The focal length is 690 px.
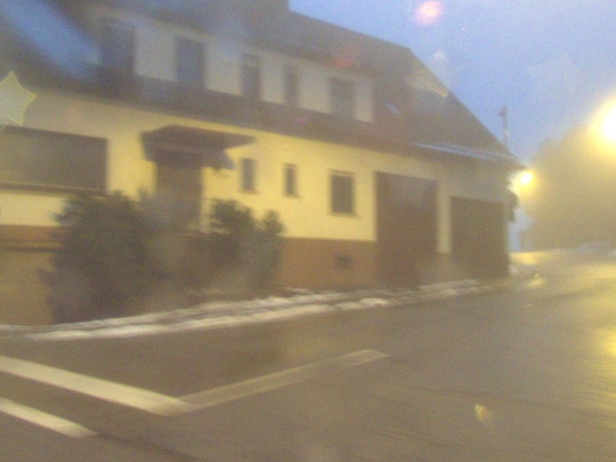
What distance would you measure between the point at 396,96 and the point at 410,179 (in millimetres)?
2786

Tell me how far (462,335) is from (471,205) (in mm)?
16031

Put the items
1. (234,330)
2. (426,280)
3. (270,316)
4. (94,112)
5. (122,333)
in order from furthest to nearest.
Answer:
(426,280), (94,112), (270,316), (234,330), (122,333)

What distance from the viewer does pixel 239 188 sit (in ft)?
60.8

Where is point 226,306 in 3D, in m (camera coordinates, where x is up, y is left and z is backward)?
(-1.55, 1.73, -14.40)

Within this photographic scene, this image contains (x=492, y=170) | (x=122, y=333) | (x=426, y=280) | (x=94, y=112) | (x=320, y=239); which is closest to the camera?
(x=122, y=333)

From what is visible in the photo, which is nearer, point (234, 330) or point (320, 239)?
point (234, 330)

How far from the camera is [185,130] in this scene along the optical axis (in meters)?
15.7

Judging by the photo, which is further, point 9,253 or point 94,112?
point 94,112

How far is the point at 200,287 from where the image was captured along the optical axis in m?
14.0

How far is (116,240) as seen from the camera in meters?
13.7

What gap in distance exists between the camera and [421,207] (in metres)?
24.6

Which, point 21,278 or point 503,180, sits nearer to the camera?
point 21,278

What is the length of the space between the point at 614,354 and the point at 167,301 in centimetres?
800

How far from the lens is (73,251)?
14.9 m

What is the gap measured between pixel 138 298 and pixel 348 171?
980 centimetres

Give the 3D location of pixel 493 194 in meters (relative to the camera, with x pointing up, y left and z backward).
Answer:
(1.37, -6.96, -27.50)

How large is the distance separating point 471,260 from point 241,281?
501 inches

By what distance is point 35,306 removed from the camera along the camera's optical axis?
47.6 feet

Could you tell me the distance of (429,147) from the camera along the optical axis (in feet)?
79.5

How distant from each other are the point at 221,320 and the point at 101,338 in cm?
285

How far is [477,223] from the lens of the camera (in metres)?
26.9

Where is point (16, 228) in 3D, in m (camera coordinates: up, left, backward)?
(0.05, 6.24, -14.07)
